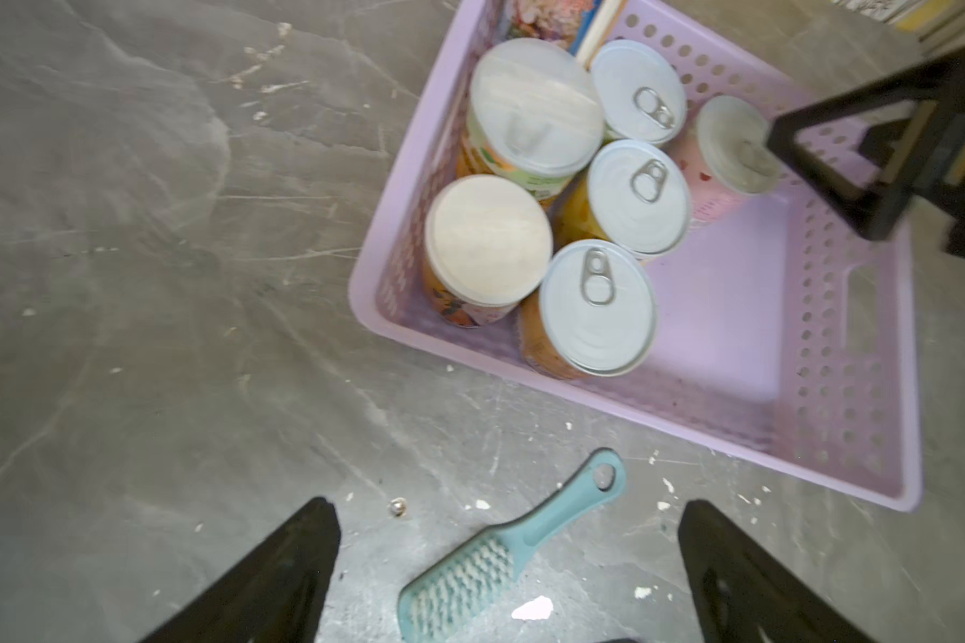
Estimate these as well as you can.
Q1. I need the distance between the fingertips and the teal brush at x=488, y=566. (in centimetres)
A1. 14.8 centimetres

